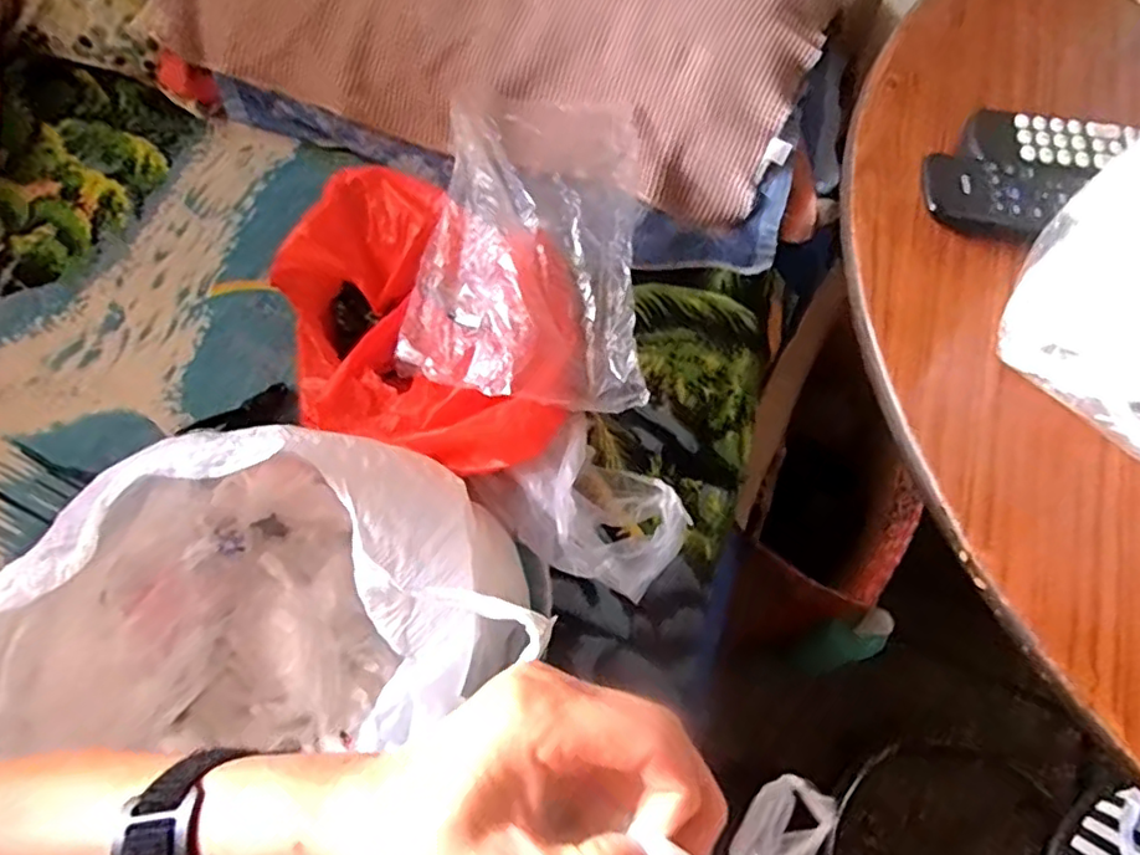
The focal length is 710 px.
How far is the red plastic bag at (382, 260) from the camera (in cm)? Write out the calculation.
Endpoints: (338, 170), (509, 466)
Physical span ≈ 30.9 cm
Apparent span = √((509 − 338)² + (466 − 170)²) = 342 px
Depth = focal length × physical span ÷ apparent span = 710 × 30.9 ÷ 342 = 64.1 cm
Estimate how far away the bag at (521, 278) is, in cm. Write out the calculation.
Endpoints: (525, 106), (525, 398)
Physical span ≈ 25.7 cm
Apparent span = 398 − 106 = 292 px
Depth = focal length × physical span ÷ apparent span = 710 × 25.7 ÷ 292 = 62.5 cm
